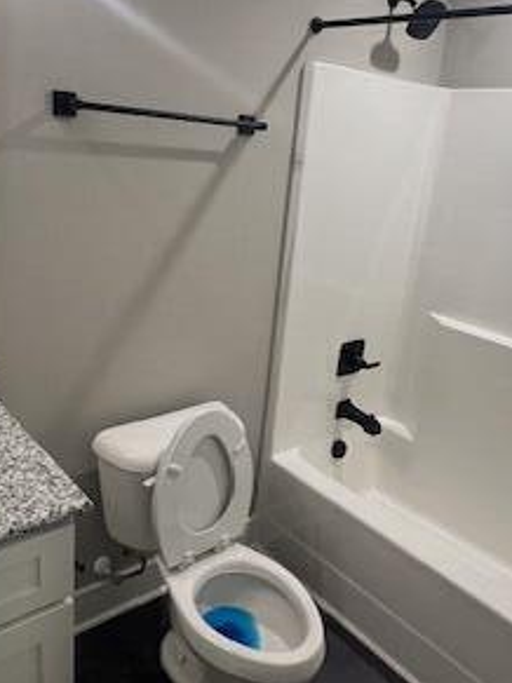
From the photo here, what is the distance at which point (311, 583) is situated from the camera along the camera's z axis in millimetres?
2270

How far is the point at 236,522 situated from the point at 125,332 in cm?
68

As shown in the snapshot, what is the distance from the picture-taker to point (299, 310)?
2.19m

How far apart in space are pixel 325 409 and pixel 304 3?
4.78 ft

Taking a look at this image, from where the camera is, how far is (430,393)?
8.03 ft

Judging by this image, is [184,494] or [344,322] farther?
[344,322]

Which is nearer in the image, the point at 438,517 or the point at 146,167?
the point at 146,167

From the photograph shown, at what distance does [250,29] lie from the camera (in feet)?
5.79

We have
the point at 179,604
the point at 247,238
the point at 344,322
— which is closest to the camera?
the point at 179,604

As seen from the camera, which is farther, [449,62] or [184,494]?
[449,62]

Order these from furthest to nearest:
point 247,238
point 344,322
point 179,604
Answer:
point 344,322, point 247,238, point 179,604

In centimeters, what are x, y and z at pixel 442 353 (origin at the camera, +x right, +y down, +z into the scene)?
(72, 4, 239)

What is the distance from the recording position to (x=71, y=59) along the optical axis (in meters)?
1.48

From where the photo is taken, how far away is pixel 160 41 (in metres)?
1.61

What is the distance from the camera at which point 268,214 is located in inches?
79.8

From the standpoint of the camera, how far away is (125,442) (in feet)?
5.66

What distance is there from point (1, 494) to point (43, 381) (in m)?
0.56

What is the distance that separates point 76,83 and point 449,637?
1872 millimetres

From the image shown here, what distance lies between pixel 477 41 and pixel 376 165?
649 mm

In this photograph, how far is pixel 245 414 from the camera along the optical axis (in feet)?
7.34

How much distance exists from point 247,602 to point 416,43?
2.05 m

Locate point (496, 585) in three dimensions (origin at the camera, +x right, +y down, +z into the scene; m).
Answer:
(0.71, 0.72, 1.86)

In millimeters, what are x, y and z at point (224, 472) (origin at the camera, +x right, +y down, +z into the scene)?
(-102, 397, 1868)
